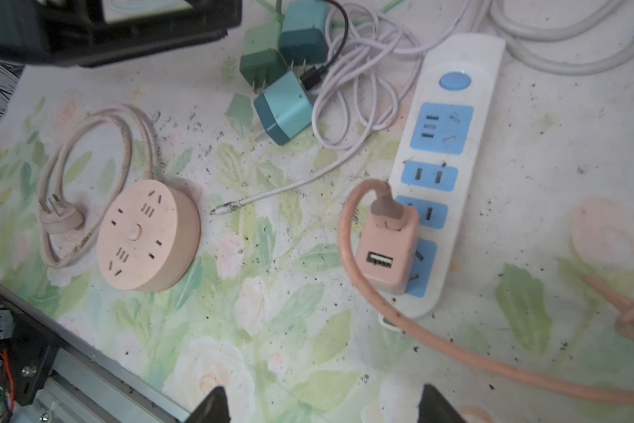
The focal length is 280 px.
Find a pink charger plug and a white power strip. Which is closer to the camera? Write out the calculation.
Pink charger plug: at (386, 252), depth: about 14.1 cm
White power strip: at (447, 146), depth: about 18.8 cm
Comparison: 14.1 < 18.8
Closer to the camera: pink charger plug
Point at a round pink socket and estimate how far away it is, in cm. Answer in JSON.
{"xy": [145, 234], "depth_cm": 26.4}
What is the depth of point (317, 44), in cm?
25.5
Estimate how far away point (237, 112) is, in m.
0.299
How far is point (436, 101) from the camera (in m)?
0.198
